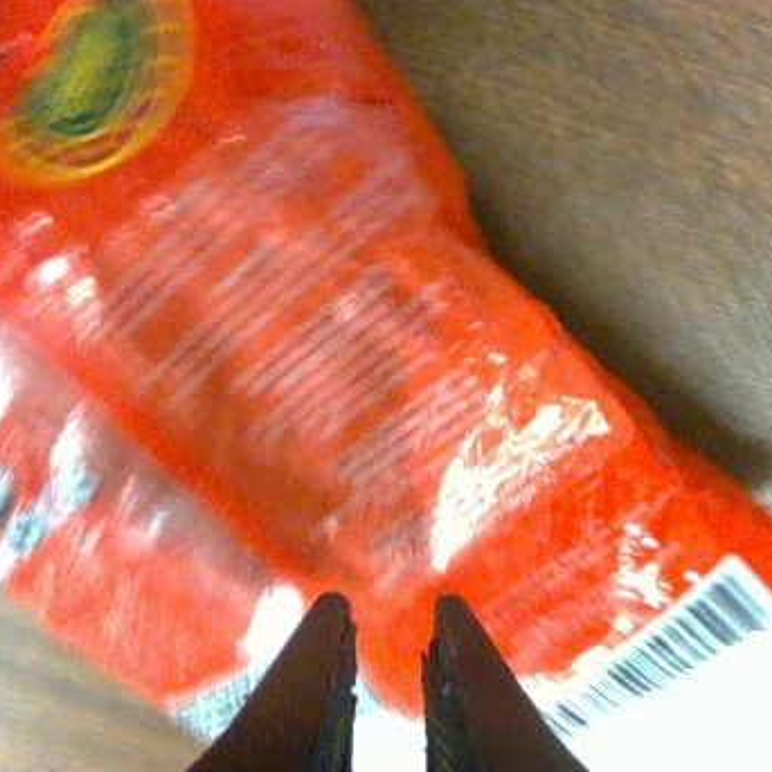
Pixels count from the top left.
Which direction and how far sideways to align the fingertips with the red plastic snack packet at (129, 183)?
3 cm to the left
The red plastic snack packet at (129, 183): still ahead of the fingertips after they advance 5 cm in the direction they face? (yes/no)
no
